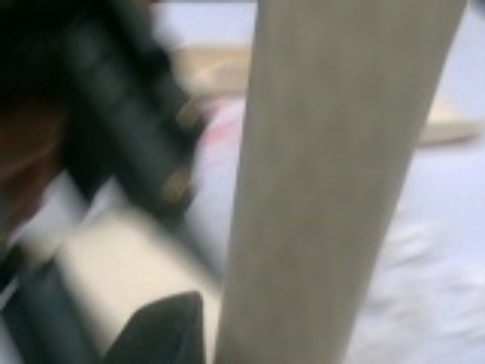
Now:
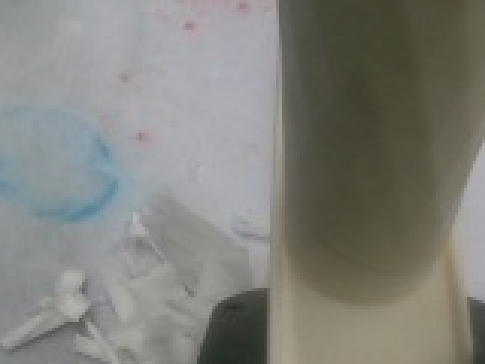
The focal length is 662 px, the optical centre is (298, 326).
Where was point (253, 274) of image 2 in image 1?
hidden
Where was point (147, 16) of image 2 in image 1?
hidden
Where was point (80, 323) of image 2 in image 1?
out of view
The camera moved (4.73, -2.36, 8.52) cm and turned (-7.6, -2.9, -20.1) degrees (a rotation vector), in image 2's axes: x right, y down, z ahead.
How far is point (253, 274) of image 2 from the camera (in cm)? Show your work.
In image 1: hidden, so can't triangulate
Estimated depth ≈ 22.0 cm
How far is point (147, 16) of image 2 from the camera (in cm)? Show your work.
In image 1: hidden, so can't triangulate
Estimated depth ≈ 26.4 cm
